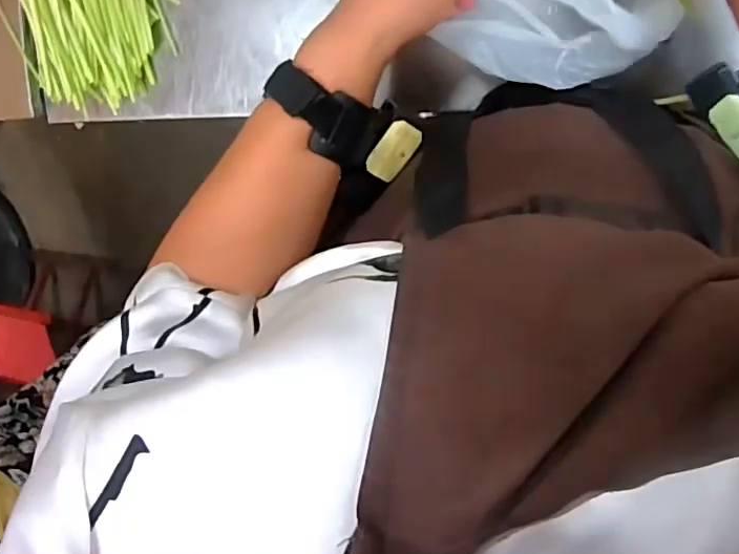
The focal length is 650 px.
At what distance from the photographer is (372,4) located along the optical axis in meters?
0.33

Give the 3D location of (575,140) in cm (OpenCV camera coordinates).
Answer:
(11.7, -7.6, 34.9)

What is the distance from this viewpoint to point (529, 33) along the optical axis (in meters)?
0.40

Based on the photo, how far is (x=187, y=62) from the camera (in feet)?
1.62

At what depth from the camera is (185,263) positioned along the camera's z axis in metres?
0.34

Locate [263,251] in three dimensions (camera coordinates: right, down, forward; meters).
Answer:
(-0.056, -0.012, 0.336)

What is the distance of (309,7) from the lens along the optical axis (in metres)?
0.45

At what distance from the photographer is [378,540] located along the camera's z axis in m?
0.16

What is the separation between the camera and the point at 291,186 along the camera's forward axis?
337 millimetres

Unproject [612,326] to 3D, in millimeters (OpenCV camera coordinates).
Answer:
(72, 16, 184)

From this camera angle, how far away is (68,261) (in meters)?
1.66

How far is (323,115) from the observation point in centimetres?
33.6
